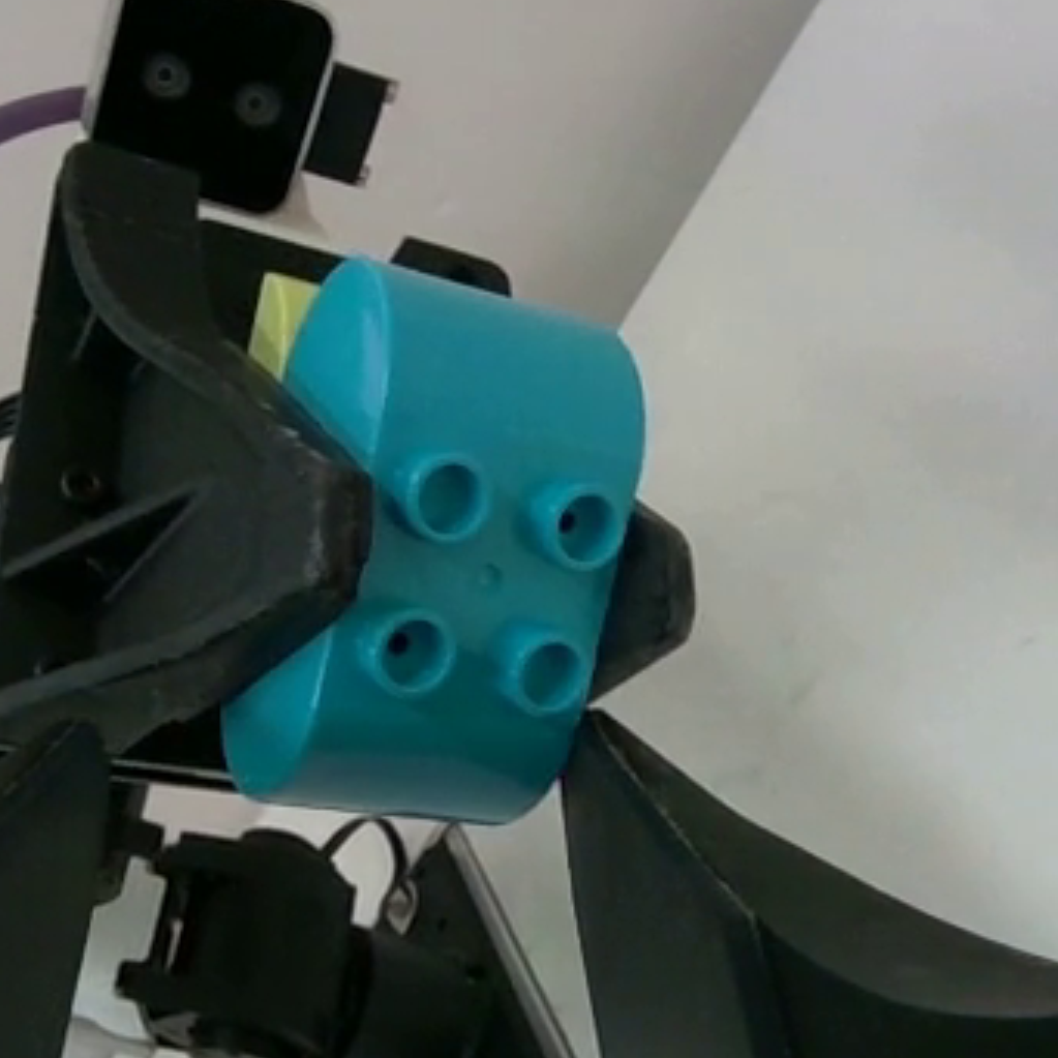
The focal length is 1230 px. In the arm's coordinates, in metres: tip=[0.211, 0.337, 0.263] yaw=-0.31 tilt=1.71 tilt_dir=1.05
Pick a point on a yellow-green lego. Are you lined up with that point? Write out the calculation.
Yellow-green lego: pixel (280, 324)
Where the gripper would land if it went straight down: (332, 738)
Gap right in the picture ≈ 0.027 m (as if seen from straight overhead; perspective puts the point's pixel left of the landing spot)
Gap up in the picture ≈ 0.037 m
Picture right, in the arm's axes = (cos(yaw), sin(yaw)) = (cos(-0.31), sin(-0.31)) = (0.952, -0.305)
Picture up, in the arm's axes = (-sin(yaw), cos(yaw)) = (0.305, 0.952)
Move = gap right × picture right + gap up × picture up = 0.027 × (0.952, -0.305) + 0.037 × (0.305, 0.952) = (0.037, 0.027) m
New position = tip + move = (0.211, 0.337) + (0.037, 0.027) = (0.248, 0.364) m
Distance to move = √(0.037² + 0.027²) = 0.046 m
Lined up (within 0.02 m)? 0.046 ≥ 0.02, so no
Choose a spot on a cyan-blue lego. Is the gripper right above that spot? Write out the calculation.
Cyan-blue lego: pixel (448, 587)
Where the gripper would land if it went straight down: (332, 738)
Gap right in the picture ≈ 0.030 m
Gap up in the picture ≈ -0.006 m (as if seen from straight overhead; perspective puts the point's pixel above the landing spot)
Picture right, in the arm's axes = (cos(yaw), sin(yaw)) = (cos(-0.31), sin(-0.31)) = (0.952, -0.305)
Picture up, in the arm's axes = (-sin(yaw), cos(yaw)) = (0.305, 0.952)
Move = gap right × picture right + gap up × picture up = 0.030 × (0.952, -0.305) + (-0.006) × (0.305, 0.952) = (0.027, -0.015) m
New position = tip + move = (0.211, 0.337) + (0.027, -0.015) = (0.238, 0.322) m
Distance to move = √(0.027² + (-0.015)²) = 0.031 m
Lined up (within 0.02 m)? 0.031 ≥ 0.02, so no
